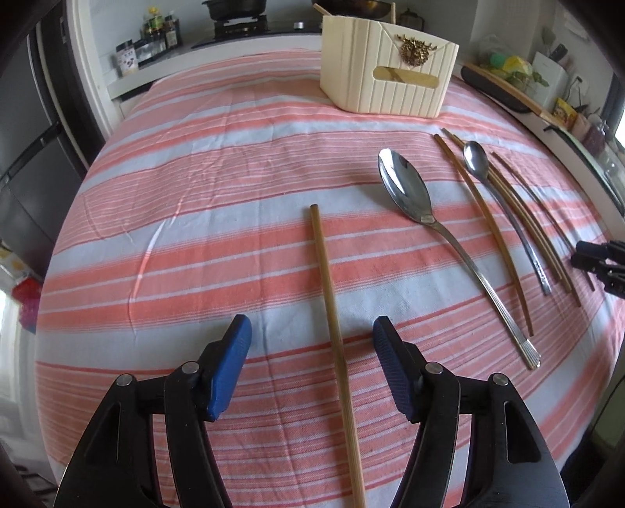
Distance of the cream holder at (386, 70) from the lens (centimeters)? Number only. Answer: 20.4
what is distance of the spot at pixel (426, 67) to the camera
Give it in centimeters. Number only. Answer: 19.8
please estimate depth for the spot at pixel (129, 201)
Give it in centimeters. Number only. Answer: 16.8
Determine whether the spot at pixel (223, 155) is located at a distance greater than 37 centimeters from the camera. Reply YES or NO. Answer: NO.
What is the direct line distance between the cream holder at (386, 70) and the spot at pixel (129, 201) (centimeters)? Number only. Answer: 30.1
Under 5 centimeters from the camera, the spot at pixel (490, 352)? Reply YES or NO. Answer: NO.
